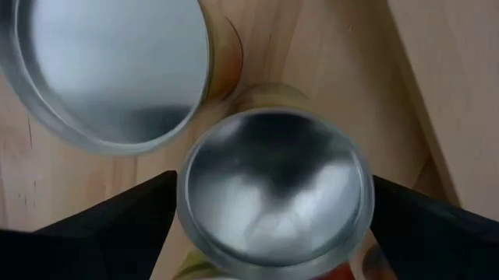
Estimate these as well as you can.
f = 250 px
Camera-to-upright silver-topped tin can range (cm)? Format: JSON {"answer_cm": 8.5}
